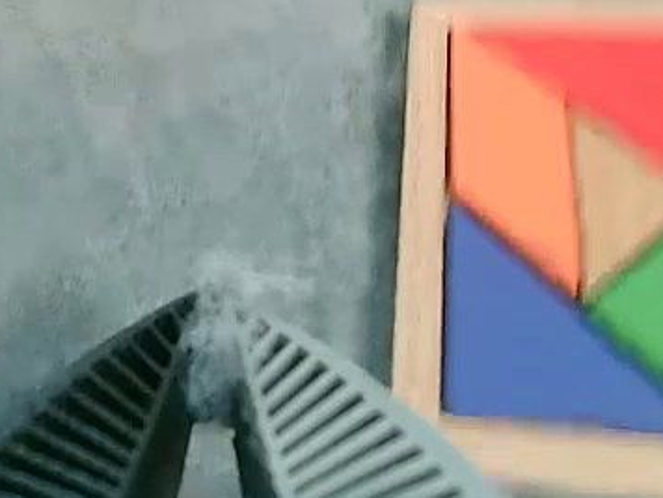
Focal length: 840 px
**At what distance from the camera does point [395, 168] appear, in centimetres?**
about 20.9 cm

**Is point [464, 204] in excess of 10 cm from the lens?**
yes

**Where along the depth axis is point [349, 420], counting from the camera, in centimetres?**
about 10.1 cm

**Distance of point [406, 60] from the lens, in centimetres?**
about 22.3 cm

